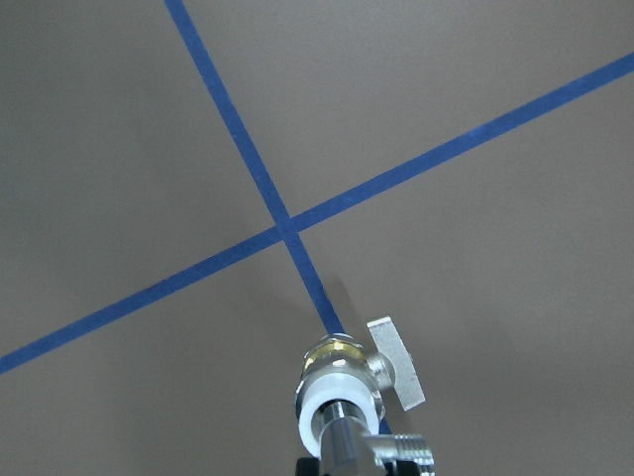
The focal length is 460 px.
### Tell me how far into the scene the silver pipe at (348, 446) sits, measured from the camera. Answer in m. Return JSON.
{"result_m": 0.158}

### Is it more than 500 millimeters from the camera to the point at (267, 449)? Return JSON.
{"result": false}

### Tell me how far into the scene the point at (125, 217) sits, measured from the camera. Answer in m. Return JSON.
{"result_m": 0.290}

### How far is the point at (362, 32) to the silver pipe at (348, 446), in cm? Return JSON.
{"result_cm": 22.8}

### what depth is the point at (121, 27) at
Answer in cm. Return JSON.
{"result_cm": 28.5}

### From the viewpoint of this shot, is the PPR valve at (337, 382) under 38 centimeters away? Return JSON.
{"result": true}

